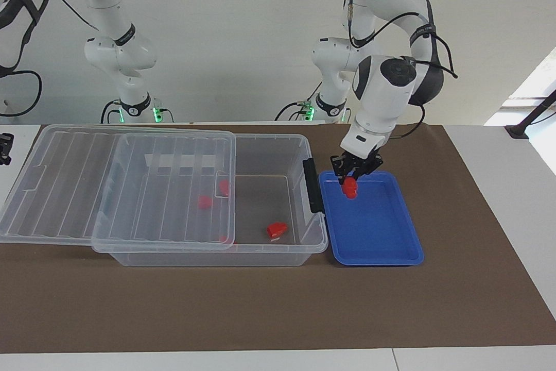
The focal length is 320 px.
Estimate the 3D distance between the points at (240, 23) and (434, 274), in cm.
135.0
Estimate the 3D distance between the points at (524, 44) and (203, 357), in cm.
223.1
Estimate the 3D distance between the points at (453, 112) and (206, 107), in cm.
161.4
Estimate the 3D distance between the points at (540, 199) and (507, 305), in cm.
46.3
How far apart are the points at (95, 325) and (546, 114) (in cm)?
172.0
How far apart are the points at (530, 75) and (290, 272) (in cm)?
205.7
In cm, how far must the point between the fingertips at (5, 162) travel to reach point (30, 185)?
9.2
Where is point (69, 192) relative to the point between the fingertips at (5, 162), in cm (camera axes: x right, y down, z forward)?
13.5, 7.6, 4.5
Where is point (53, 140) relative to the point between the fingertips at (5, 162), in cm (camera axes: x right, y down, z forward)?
3.4, -7.4, 14.9
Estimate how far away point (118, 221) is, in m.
0.788
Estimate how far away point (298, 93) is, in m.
1.915
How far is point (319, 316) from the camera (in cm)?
83.7
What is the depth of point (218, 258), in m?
0.922
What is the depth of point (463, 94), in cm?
195.8
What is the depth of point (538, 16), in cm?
157.6
